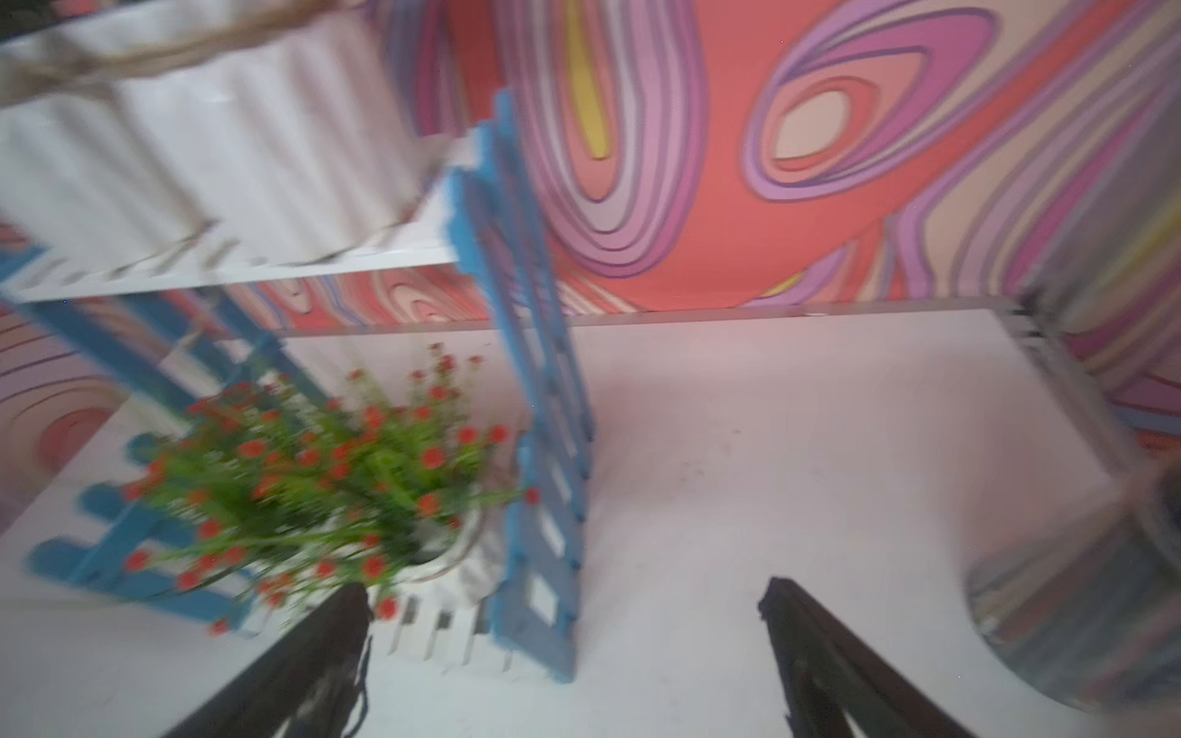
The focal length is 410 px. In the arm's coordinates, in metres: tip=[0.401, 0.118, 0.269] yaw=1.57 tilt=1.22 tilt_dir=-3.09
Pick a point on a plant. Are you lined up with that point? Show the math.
Plant: at (317, 498)
Where the gripper would land if it went straight down: (636, 724)
Gap right in the image ≈ -0.192 m
Gap up in the image ≈ 0.099 m
Image right, in the arm's axes = (cos(yaw), sin(yaw)) = (cos(1.57), sin(1.57)) = (0.001, 1.000)
Image up, in the arm's axes = (-sin(yaw), cos(yaw)) = (-1.000, 0.001)
Move = gap right · image right + gap up · image up = -0.192 · (0.001, 1.000) + 0.099 · (-1.000, 0.001) = (-0.099, -0.192) m
Goal = tip + move = (0.401, 0.118) + (-0.099, -0.192) = (0.302, -0.074) m
Length of the move = √((-0.099)² + (-0.192)²) = 0.216 m
Lined up (within 0.02 m)? 0.216 ≥ 0.02, so no
